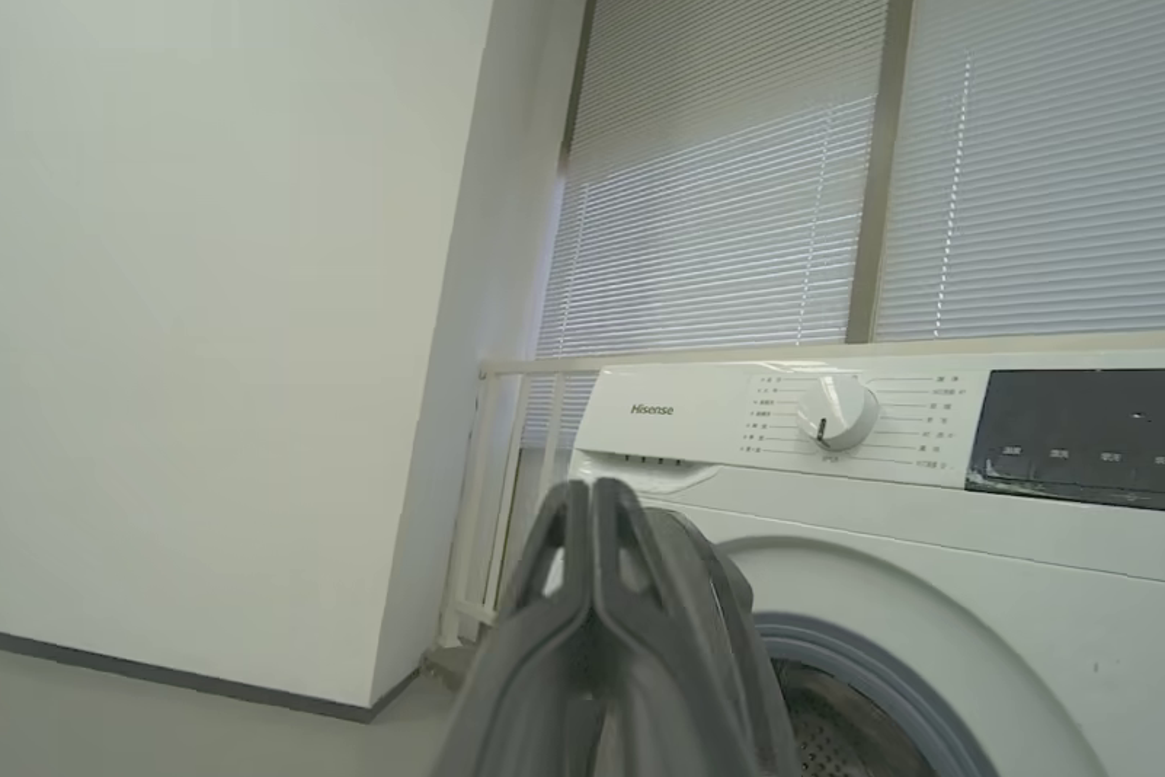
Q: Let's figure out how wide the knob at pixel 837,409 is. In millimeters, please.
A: around 58 millimeters
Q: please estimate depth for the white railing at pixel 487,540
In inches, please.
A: around 77.0 inches
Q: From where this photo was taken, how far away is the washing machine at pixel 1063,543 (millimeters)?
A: around 387 millimeters
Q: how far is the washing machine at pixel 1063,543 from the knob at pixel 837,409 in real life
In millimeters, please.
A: around 169 millimeters
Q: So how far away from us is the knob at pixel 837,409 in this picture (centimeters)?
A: around 52.2 centimeters
